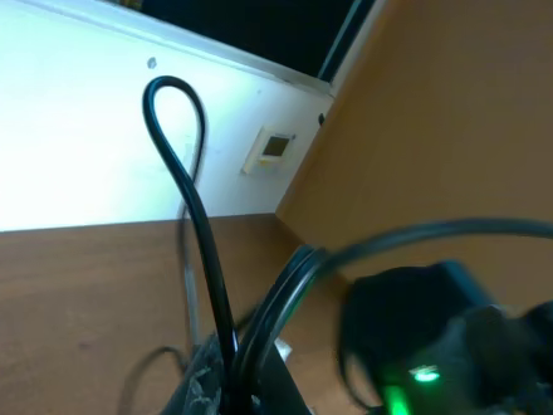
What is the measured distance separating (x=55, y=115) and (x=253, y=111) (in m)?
0.42

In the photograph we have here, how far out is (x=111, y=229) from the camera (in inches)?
30.93

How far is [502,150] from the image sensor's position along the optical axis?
86.7 cm

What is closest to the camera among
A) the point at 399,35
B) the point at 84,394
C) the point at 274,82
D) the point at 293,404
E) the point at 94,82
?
the point at 293,404

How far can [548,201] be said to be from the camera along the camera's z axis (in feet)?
2.70

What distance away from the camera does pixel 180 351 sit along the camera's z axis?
2.015 ft

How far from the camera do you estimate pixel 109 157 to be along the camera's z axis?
2.310 ft

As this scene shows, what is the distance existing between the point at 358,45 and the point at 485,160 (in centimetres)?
42.1

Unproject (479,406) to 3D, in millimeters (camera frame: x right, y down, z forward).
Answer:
(93, 92, 193)

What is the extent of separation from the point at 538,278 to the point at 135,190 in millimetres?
814

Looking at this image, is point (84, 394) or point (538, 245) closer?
point (84, 394)

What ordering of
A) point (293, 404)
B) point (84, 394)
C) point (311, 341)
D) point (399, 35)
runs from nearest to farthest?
point (293, 404)
point (84, 394)
point (311, 341)
point (399, 35)

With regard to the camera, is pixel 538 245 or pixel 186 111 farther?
pixel 538 245

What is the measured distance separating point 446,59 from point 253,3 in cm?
44.7

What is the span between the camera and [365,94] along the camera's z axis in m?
1.05

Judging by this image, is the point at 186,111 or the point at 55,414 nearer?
the point at 55,414

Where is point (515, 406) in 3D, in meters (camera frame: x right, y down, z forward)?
(0.108, 0.090, 0.191)

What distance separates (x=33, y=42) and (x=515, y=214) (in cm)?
90.6

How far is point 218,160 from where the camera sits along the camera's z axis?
907mm

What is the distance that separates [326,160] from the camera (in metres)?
1.12

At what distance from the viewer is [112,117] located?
66.2 centimetres

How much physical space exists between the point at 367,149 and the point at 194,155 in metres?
0.45

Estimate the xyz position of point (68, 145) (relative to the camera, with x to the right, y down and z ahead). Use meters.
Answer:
(-0.336, -0.101, 0.634)
